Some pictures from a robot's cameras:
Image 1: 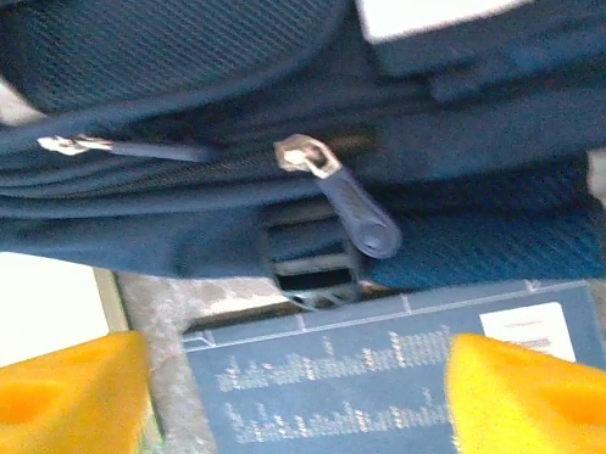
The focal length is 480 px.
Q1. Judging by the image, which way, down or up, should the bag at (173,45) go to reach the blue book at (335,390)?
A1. down

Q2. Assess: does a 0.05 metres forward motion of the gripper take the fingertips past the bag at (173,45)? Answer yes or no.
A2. No

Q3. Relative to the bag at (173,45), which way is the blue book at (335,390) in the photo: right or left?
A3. right

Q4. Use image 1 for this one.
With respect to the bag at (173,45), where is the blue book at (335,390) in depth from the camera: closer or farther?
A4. farther

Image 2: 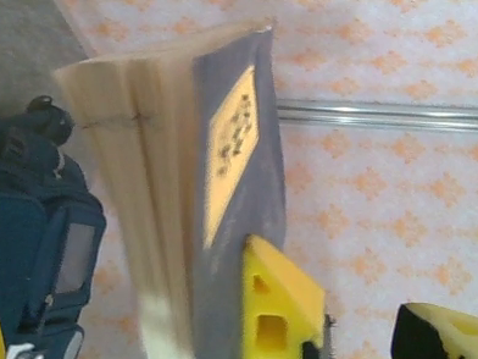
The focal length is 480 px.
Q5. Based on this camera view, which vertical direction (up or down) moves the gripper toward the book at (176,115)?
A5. up

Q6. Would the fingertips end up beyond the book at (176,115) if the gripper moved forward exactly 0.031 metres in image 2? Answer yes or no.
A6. Yes

